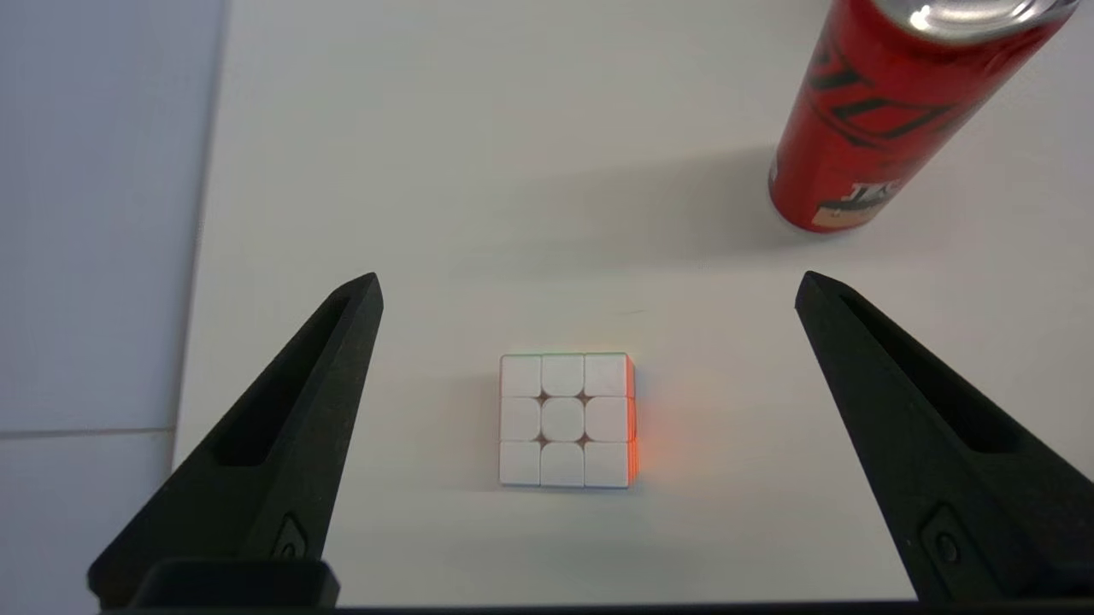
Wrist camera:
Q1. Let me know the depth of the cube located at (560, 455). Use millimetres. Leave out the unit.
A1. 230

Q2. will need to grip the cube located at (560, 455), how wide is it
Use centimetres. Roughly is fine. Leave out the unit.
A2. 2

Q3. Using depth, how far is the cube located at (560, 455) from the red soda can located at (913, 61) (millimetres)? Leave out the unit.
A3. 180

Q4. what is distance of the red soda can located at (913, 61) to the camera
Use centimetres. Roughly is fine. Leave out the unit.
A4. 15

